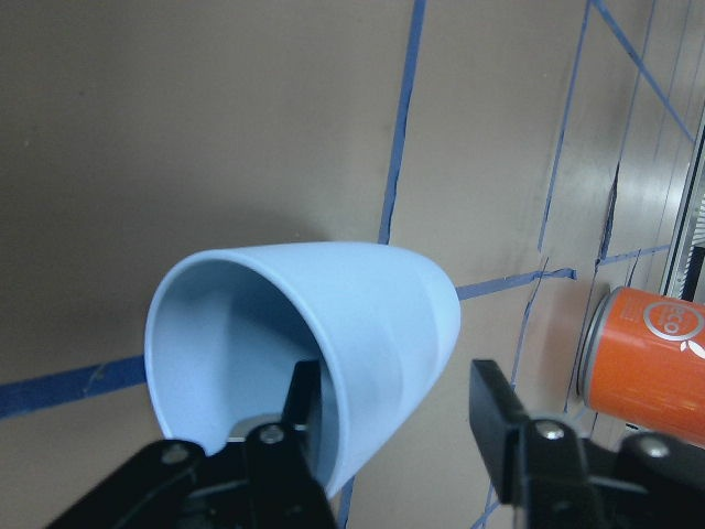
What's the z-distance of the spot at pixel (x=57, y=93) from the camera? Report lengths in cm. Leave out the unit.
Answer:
13.2
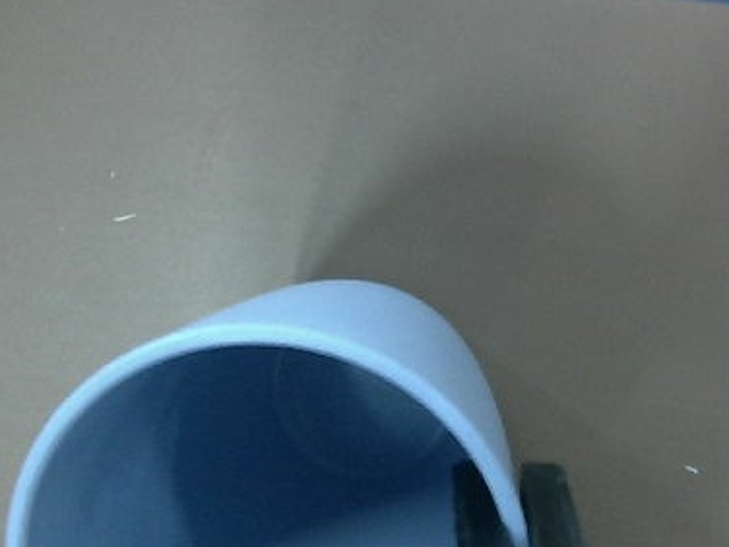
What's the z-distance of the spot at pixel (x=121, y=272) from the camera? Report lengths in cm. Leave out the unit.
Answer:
25.2
